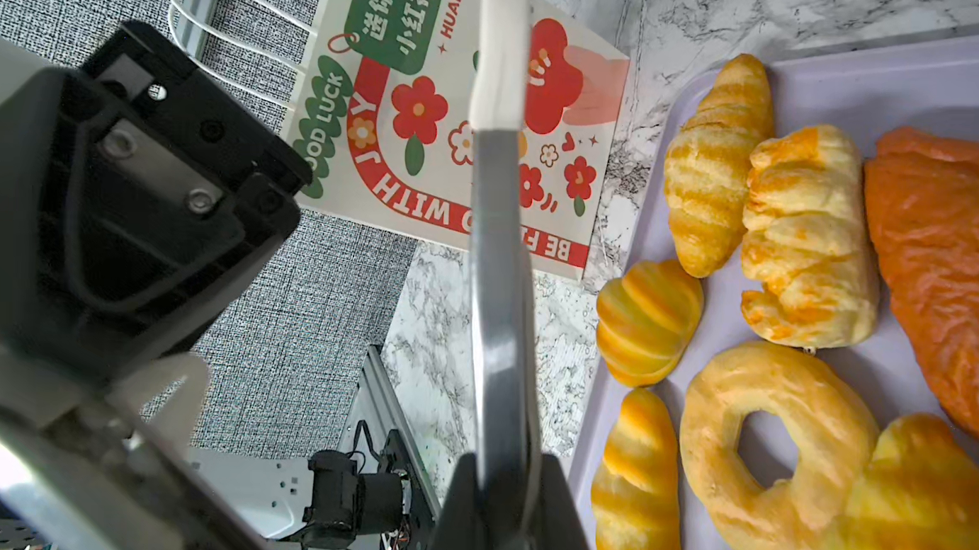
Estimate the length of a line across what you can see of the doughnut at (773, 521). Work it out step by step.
Real size ~ 10.3 cm
Edges: (719, 532), (814, 357)
Size in pixels = sqrt((814 - 719)**2 + (532 - 357)**2) = 199 px
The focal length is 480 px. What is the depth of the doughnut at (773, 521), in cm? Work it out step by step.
Distance from the camera = focal length * real size / size in pixels = 480 * 10.3 / 199 = 24.8 cm
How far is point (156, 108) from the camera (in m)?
0.136
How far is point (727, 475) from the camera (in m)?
0.262
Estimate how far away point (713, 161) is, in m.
0.298
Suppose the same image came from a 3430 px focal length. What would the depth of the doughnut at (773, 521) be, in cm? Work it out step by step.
Distance from the camera = focal length * real size / size in pixels = 3430 * 10.3 / 199 = 177.5 cm
